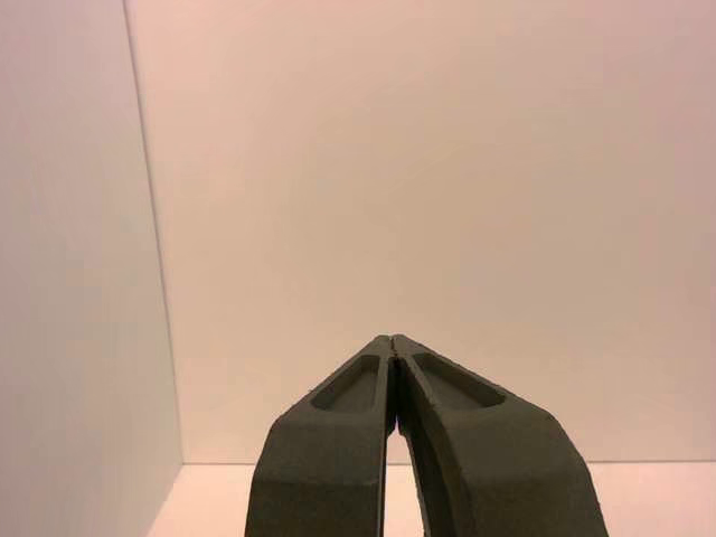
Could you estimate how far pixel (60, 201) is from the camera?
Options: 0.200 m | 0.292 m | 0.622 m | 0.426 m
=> 0.426 m
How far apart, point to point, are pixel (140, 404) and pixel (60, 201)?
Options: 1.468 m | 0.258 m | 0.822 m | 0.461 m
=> 0.258 m
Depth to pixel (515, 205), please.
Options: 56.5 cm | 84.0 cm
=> 56.5 cm
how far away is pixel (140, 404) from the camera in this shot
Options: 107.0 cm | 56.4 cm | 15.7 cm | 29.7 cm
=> 56.4 cm
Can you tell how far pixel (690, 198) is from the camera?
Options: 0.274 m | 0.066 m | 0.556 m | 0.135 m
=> 0.556 m
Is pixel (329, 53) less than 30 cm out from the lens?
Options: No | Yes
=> No
